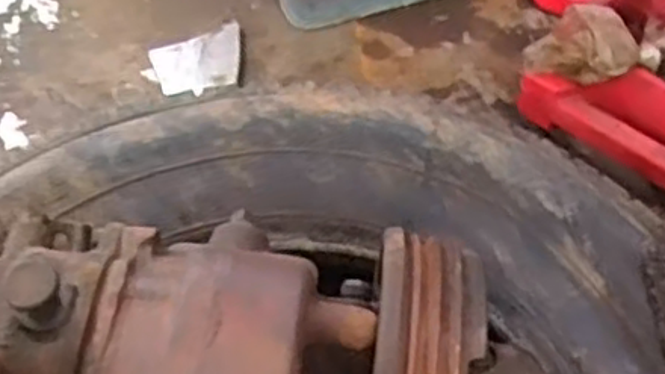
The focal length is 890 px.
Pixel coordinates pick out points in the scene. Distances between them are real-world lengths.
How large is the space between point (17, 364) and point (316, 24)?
0.644 m

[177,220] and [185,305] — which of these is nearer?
[185,305]

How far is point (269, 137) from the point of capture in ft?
2.334

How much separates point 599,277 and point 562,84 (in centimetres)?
27.4

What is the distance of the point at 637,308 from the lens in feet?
2.023

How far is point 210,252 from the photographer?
0.545m

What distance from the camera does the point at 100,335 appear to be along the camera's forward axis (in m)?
0.503

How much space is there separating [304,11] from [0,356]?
638mm

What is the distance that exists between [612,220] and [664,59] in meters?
0.274

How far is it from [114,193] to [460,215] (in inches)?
10.52

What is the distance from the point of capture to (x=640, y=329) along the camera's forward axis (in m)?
0.610

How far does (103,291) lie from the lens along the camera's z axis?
1.690ft

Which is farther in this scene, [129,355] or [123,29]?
[123,29]

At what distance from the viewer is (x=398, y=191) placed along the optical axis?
0.703 m

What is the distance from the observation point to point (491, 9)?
1.064 m

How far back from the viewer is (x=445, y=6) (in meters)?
1.073

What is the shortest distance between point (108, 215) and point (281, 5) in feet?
1.488

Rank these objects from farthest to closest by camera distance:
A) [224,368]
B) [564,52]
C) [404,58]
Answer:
1. [404,58]
2. [564,52]
3. [224,368]

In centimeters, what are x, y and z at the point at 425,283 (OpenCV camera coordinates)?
(5.6, 5.9, 53.8)

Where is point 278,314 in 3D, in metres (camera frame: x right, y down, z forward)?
(-0.030, 0.072, 0.512)

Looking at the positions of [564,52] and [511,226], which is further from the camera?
[564,52]

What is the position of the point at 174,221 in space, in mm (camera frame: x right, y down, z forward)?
(-121, 27, 695)

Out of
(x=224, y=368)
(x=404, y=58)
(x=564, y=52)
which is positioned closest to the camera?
(x=224, y=368)
